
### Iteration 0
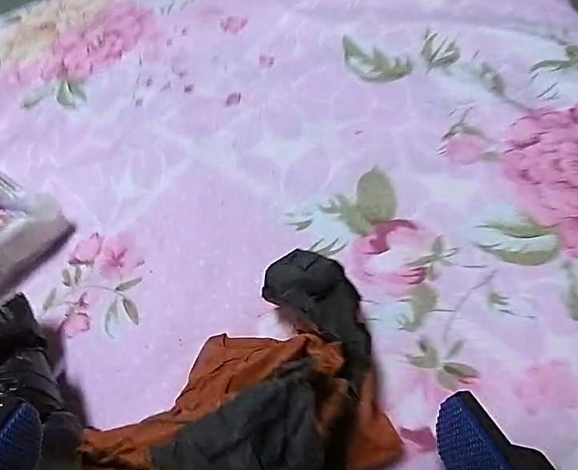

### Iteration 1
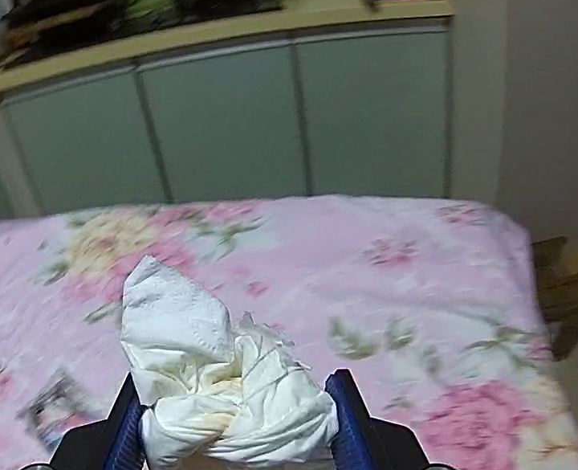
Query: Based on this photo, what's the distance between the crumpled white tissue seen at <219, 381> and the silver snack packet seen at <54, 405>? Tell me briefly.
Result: Around 222 mm.
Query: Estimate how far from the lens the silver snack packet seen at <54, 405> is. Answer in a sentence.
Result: It's roughly 272 mm from the lens.
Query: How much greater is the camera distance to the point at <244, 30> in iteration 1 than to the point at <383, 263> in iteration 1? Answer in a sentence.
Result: It's 647 mm farther away.
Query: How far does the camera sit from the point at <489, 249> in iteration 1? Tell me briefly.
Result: About 418 mm from the camera.
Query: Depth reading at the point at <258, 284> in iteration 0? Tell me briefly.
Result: 174 mm or so.
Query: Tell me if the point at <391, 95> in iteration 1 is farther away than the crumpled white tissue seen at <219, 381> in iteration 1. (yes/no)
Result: yes
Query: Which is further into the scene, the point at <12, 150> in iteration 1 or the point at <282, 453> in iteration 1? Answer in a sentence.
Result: The farther one is the point at <12, 150> in iteration 1.
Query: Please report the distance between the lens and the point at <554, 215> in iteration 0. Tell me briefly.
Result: 166 mm.
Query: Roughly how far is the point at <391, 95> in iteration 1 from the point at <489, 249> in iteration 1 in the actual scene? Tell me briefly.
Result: Roughly 835 mm.
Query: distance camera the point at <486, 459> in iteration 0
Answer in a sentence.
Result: The point at <486, 459> in iteration 0 sits about 85 mm away.
